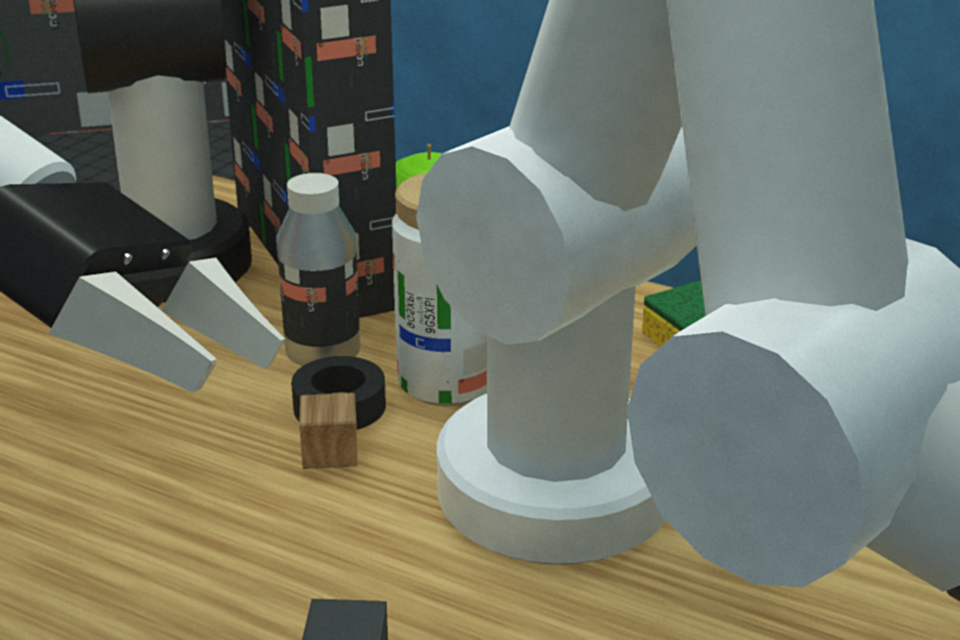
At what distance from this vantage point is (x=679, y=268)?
135.5 cm

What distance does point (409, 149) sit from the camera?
4.756 ft

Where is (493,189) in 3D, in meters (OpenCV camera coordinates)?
(0.006, -0.058, 0.642)

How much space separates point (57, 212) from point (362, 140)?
32.2 cm

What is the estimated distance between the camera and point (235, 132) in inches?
41.04

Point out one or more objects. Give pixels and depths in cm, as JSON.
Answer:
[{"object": "bottle", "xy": [317, 273], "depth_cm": 85.5}]

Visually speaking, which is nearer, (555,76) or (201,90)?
(555,76)

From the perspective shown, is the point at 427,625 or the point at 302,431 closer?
the point at 427,625

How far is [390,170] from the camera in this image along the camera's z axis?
90.1cm

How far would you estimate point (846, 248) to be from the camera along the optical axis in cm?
49.0

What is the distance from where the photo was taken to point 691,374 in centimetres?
49.0

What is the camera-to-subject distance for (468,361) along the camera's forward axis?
0.831m

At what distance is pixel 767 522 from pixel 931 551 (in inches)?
2.25

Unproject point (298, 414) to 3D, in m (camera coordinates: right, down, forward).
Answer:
(-0.105, 0.055, 0.833)

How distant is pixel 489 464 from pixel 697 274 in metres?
0.654

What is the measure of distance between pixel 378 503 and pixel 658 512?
14.9 cm

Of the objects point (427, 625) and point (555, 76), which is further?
point (427, 625)

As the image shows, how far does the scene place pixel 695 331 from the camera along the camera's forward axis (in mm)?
485
